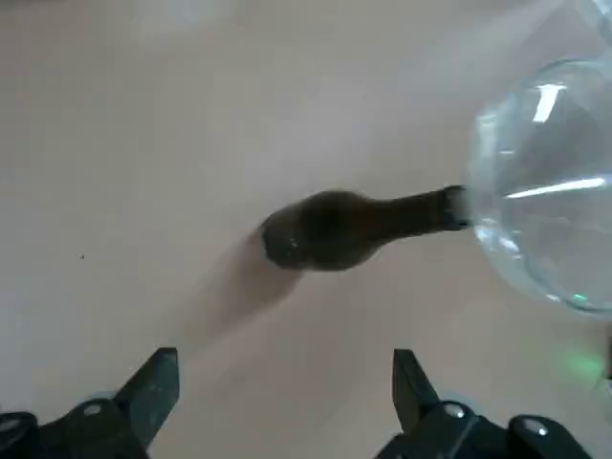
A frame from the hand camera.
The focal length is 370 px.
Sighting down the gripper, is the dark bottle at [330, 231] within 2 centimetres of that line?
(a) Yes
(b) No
b
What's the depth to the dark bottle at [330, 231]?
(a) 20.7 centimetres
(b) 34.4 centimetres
b
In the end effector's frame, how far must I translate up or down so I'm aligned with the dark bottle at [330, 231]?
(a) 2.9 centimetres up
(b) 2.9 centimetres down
a
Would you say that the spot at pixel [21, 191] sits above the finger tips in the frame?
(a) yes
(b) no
a
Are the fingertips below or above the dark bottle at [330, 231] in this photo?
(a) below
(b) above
a
